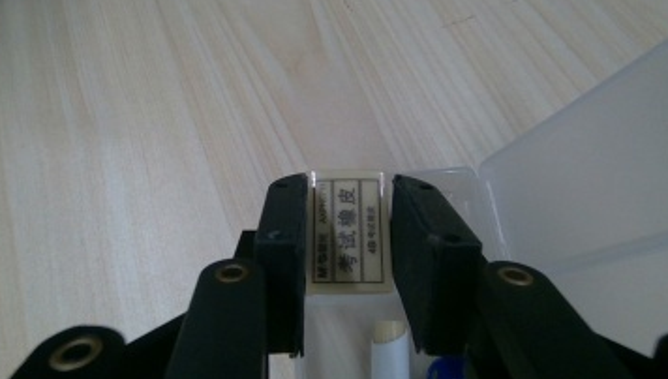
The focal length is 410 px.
Hey, which is nearer the camera, the point at (374, 190) or the point at (303, 85)? Return JSON. Answer: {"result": "point at (374, 190)"}
Need depth of the point at (115, 55) from the camera. (Unit: centimetres) Return JSON. Answer: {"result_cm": 18.9}
What's the distance to the point at (124, 188) from the camera position? (Unit: centimetres) Return JSON. Answer: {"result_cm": 16.5}
Compute the depth of the point at (505, 171) in camera coordinates. (Unit: centimetres) Return JSON. Answer: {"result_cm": 14.4}
Could you figure out which of the point at (366, 25) and the point at (490, 241) is farther away? Return JSON. Answer: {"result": "point at (366, 25)"}
